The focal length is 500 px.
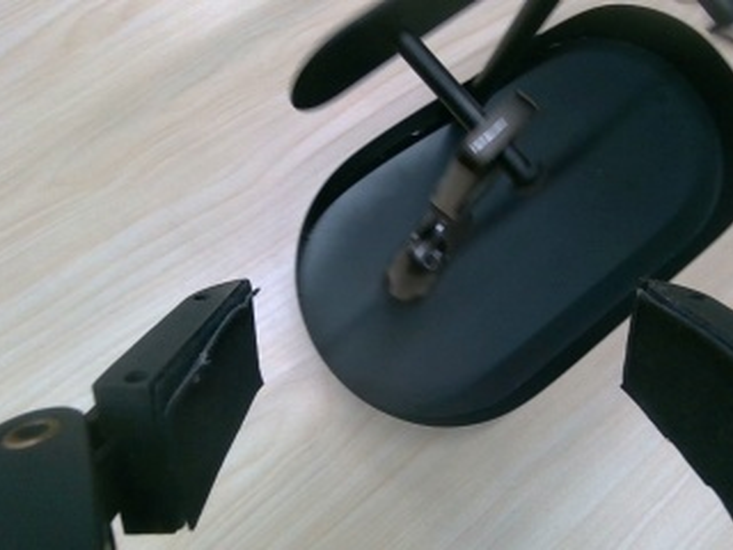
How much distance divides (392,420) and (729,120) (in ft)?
0.909

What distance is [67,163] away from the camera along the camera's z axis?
27.1cm

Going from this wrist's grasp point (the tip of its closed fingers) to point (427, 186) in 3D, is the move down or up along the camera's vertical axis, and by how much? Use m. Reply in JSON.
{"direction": "up", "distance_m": 0.057}

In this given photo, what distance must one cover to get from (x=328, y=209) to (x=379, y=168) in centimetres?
3.8

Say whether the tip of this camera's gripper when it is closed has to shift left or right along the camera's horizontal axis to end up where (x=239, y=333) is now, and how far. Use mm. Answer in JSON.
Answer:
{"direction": "left", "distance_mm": 39}

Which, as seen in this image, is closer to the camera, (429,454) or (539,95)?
(429,454)

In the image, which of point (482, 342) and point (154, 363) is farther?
point (482, 342)

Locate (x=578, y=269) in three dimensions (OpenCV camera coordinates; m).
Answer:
(0.124, -0.003, 0.282)

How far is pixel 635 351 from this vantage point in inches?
3.58

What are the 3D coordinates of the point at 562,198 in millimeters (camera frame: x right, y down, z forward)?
(117, -46, 289)

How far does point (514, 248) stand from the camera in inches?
11.06

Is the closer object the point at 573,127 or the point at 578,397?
the point at 578,397

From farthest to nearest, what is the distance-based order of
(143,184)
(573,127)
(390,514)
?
1. (573,127)
2. (143,184)
3. (390,514)

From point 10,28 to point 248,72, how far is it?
13.0 cm

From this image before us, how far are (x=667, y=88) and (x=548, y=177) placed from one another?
10.9cm

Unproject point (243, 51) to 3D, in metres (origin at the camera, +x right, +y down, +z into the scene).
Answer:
(-0.071, -0.130, 0.291)

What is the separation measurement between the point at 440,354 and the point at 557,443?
0.264ft

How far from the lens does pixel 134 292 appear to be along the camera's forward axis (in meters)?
0.261

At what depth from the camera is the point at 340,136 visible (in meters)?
0.287

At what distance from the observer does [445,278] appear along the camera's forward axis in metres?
0.274

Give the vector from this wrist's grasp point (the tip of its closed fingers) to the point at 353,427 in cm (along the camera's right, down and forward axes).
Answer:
(-2.3, 7.2, 14.6)

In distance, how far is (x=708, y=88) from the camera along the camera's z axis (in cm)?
29.9

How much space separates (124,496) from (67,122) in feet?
0.879

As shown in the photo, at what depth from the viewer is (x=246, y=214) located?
0.274 metres

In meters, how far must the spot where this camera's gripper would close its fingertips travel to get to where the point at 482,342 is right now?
0.168

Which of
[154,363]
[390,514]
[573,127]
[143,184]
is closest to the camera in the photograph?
[154,363]

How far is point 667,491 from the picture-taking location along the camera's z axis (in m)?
0.264
